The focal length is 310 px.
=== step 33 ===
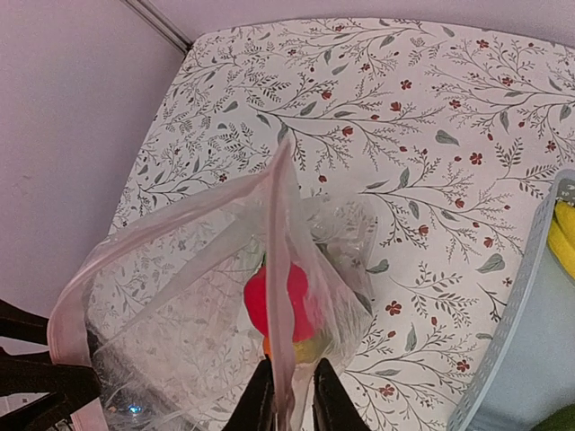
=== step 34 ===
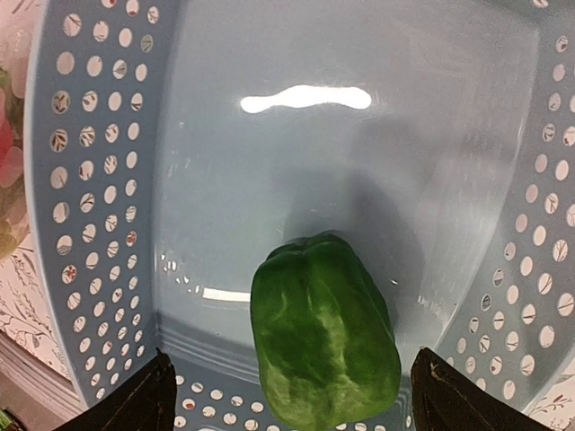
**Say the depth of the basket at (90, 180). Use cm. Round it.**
approximately 11 cm

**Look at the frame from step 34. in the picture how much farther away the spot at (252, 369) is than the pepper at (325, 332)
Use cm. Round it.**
approximately 8 cm

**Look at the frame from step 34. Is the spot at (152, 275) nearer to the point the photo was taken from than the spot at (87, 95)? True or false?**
false

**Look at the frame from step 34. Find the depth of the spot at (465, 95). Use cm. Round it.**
approximately 12 cm

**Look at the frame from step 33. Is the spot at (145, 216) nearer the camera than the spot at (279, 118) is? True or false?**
false

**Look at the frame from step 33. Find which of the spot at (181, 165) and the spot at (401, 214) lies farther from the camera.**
the spot at (181, 165)

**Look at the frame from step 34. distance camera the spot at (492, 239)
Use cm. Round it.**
approximately 14 cm

